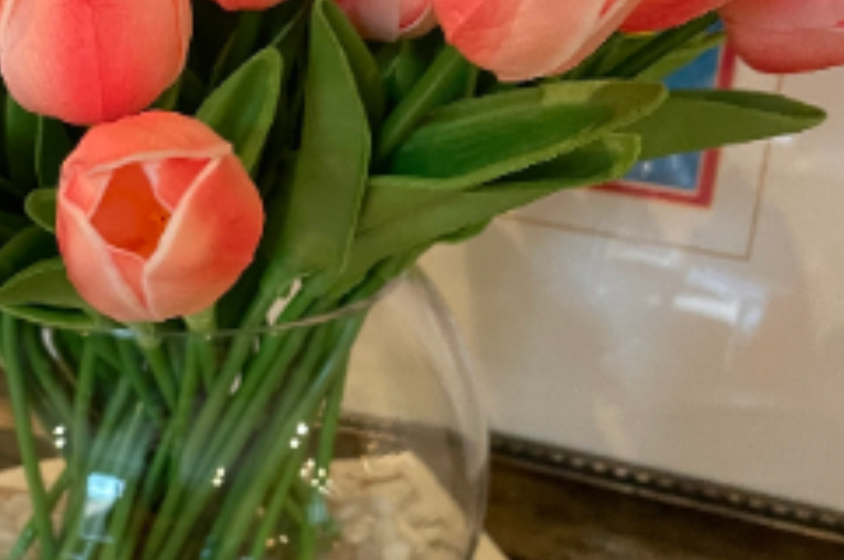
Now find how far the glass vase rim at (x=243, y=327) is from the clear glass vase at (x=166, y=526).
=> About 3.1in apart.
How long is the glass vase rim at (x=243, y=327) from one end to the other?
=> I'd say 4.4in.
